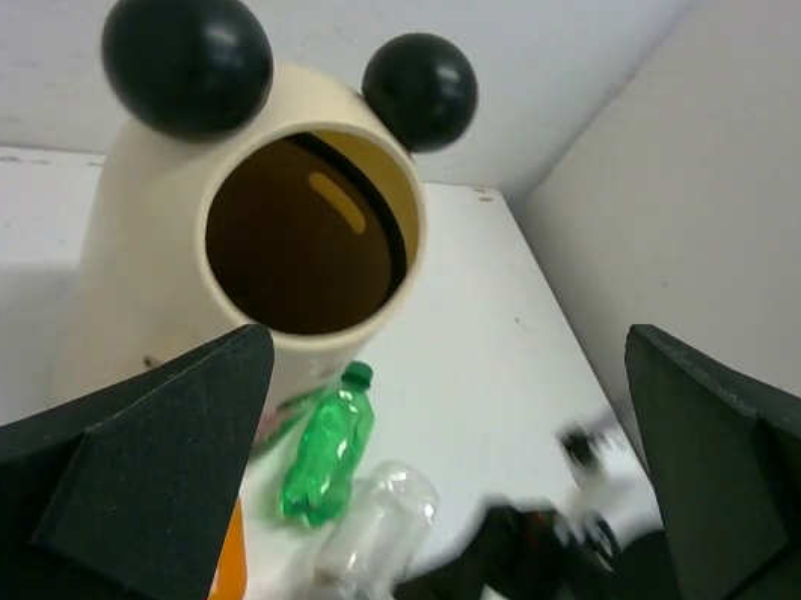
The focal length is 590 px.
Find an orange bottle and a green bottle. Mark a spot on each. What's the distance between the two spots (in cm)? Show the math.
Orange bottle: pixel (230, 581), depth ≈ 42.1 cm
Green bottle: pixel (317, 489), depth ≈ 50.9 cm
Gap in the image plane ≈ 5.4 cm
Depth gap = 50.9 - 42.1 = 8.8 cm
Straight-line distance = √(gap in the image plane² + depth gap²) = √(5.4² + 8.8²) = 10.3 cm
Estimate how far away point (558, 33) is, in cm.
77.2
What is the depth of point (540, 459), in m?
0.732
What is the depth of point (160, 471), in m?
0.098
